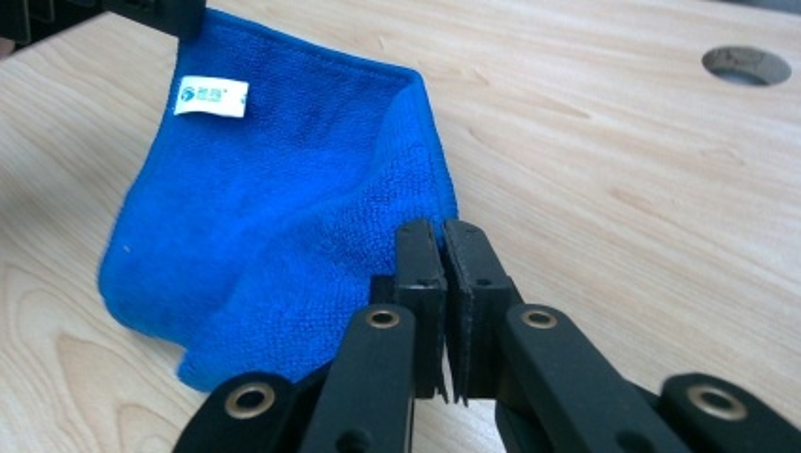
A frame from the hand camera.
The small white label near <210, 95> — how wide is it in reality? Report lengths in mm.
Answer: roughly 18 millimeters
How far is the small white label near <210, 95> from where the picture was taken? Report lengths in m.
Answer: Close to 0.21 meters.
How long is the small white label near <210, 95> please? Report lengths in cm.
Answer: Roughly 4 centimeters.
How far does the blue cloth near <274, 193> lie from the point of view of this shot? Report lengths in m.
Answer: Somewhere near 0.22 meters.
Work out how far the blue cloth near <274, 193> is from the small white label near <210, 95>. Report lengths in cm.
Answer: The distance is about 6 centimeters.
